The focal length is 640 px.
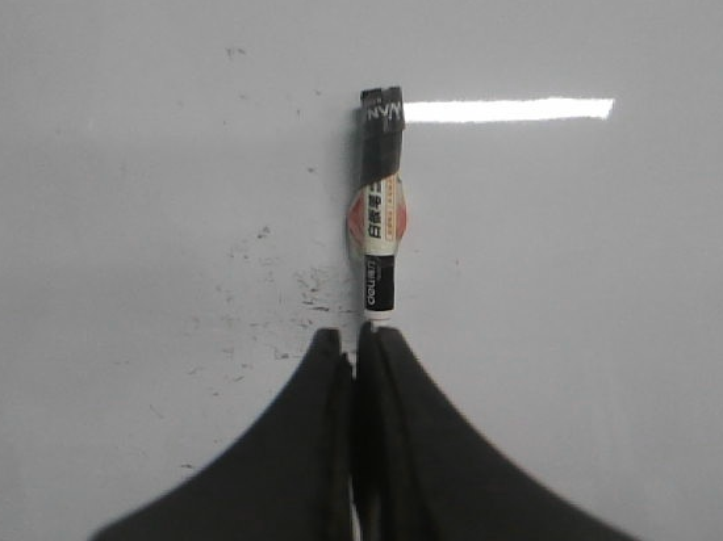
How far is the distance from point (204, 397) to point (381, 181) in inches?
6.00

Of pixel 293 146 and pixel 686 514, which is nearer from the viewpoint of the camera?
pixel 293 146

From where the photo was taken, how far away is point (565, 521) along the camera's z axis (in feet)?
0.217

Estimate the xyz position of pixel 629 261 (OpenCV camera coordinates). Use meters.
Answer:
(0.140, -0.005, 0.340)

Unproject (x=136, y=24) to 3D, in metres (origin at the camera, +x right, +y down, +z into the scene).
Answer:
(-0.109, -0.120, 0.308)

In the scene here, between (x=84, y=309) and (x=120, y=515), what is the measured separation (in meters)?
0.117

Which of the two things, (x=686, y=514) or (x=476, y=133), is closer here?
(x=476, y=133)

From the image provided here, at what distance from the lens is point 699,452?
1.191ft

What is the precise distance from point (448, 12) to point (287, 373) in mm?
204

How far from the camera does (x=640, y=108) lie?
12.69 inches

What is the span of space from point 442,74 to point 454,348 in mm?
144

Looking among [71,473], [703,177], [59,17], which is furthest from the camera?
[71,473]

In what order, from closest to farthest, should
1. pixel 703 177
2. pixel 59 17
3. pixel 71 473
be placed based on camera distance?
pixel 59 17 → pixel 703 177 → pixel 71 473

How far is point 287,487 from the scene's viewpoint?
0.225 ft

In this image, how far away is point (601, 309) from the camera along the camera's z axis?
1.133 ft

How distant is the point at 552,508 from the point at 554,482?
1.055 feet

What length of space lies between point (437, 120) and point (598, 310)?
0.436 feet

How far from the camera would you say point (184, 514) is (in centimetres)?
6.3

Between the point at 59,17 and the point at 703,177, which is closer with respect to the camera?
the point at 59,17

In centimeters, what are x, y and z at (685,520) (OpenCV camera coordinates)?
(18.0, 13.8, 37.1)

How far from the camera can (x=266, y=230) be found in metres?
0.333

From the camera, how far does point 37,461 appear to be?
35.9cm

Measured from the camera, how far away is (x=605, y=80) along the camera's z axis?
1.046 ft
